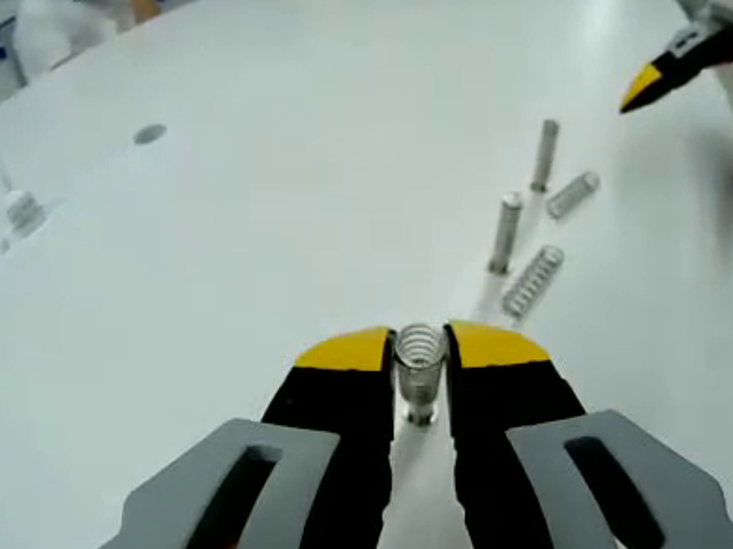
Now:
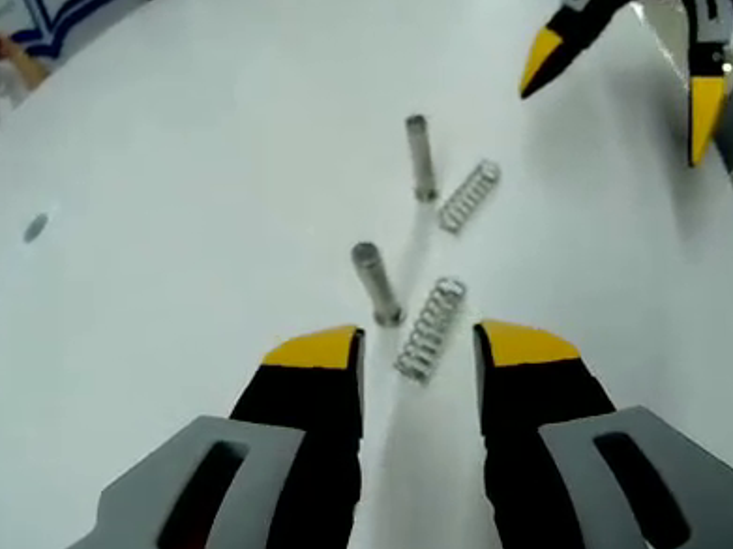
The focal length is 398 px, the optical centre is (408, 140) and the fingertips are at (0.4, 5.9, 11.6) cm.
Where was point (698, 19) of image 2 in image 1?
out of view
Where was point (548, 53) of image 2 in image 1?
[648, 83]
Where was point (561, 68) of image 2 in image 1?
[657, 96]
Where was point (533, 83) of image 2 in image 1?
[632, 102]
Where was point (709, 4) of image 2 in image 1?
out of view
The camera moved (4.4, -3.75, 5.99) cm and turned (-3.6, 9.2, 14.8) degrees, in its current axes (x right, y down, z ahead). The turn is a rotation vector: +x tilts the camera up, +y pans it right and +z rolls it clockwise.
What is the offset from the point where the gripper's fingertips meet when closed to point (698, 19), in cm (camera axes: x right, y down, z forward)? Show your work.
Same point in image 1: out of view, so can't triangulate
Estimated depth ≈ 17.1 cm
Right of the camera ≈ 16.1 cm
Down from the camera ≈ -6.7 cm
From the fingertips = (right, down, depth) - fingertips = (16.1, -6.7, 17.1) - (0.4, 5.9, 11.6) = (15.7, -12.6, 5.5) cm
Between the fingers? no
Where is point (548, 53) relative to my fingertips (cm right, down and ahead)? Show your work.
Same point in image 1: (648, 83)
Lens distortion: too large to triangulate
Estimated depth ≈ 24.0 cm
Right of the camera ≈ 8.9 cm
Down from the camera ≈ -5.6 cm
From the fingertips = (right, down, depth) - fingertips = (8.9, -5.6, 24.0) - (0.4, 5.9, 11.6) = (8.5, -11.5, 12.4) cm
Between the fingers? no
